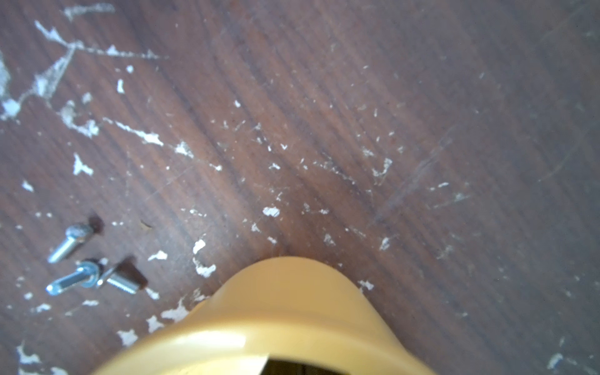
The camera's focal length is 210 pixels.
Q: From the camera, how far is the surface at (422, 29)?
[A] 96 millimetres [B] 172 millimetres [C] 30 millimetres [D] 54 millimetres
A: [A]
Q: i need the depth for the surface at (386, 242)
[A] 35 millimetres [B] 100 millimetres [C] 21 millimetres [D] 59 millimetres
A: [B]
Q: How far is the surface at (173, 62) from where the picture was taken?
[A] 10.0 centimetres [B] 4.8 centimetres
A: [A]
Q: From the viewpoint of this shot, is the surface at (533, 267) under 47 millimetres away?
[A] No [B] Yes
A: [A]
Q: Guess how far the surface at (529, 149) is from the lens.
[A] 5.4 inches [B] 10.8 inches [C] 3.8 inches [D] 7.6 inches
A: [C]
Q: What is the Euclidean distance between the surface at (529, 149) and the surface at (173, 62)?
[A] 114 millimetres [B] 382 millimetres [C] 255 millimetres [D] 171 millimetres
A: [D]
